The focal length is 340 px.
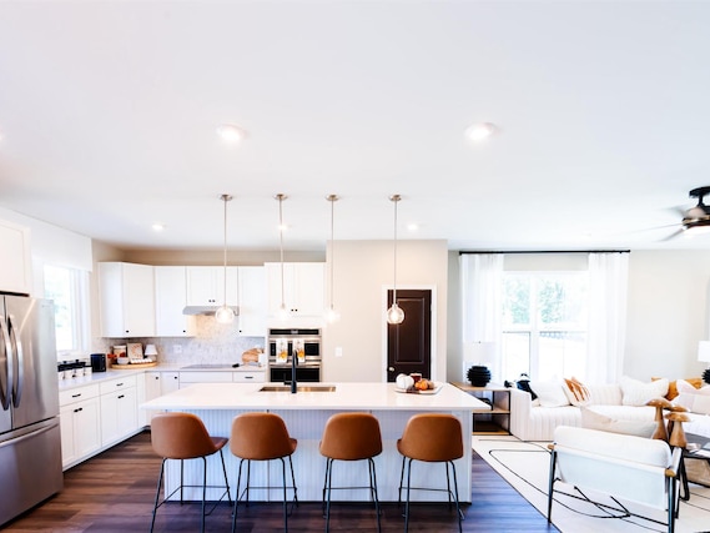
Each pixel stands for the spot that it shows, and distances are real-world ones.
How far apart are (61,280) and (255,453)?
369 cm

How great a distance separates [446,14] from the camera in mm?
1063

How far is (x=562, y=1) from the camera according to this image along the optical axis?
103cm

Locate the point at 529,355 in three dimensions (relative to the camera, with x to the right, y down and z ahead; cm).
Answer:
(280, 142, 553)

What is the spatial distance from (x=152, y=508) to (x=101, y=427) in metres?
1.62

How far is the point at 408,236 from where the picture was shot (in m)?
4.50

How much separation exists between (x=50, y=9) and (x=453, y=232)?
3.94m

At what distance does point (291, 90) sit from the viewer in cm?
144

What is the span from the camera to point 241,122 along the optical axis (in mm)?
1696

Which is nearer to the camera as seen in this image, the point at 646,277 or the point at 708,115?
the point at 708,115

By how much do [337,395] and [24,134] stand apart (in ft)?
8.92

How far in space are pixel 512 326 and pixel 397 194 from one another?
381cm

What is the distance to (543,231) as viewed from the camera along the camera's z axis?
422 cm

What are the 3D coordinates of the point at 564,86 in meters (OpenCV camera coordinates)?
(0.86, -0.74, 1.42)

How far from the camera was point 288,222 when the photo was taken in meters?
3.77

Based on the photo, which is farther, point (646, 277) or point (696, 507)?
point (646, 277)

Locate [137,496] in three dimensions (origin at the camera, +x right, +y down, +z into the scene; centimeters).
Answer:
(-191, 202, 302)

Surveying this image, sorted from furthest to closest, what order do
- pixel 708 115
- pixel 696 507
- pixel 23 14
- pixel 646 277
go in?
pixel 646 277
pixel 696 507
pixel 708 115
pixel 23 14

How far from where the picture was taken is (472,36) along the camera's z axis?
1.15m

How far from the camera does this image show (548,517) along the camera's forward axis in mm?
2689

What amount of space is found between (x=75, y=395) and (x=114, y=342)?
1641 millimetres

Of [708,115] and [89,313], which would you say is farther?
[89,313]

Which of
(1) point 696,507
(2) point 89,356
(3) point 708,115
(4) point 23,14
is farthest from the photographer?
(2) point 89,356
